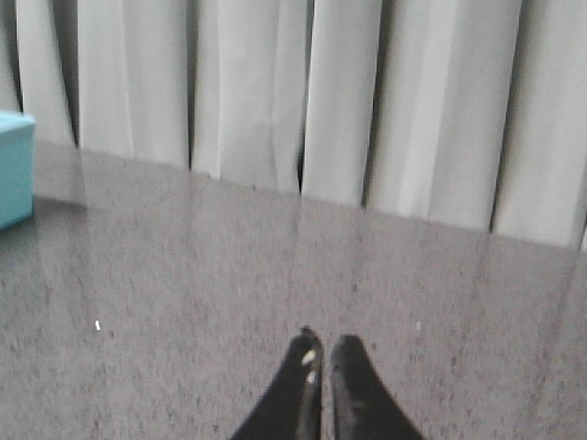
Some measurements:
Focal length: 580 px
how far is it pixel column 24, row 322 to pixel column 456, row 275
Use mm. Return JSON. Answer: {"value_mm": 378}
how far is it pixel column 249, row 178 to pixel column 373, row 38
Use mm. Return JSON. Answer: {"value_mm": 235}
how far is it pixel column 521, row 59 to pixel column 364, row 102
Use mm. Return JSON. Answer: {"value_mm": 180}
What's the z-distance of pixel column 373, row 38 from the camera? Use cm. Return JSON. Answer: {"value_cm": 66.7}
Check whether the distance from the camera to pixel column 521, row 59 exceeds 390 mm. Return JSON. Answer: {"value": true}
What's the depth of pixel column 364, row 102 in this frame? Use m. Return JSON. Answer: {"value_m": 0.690}
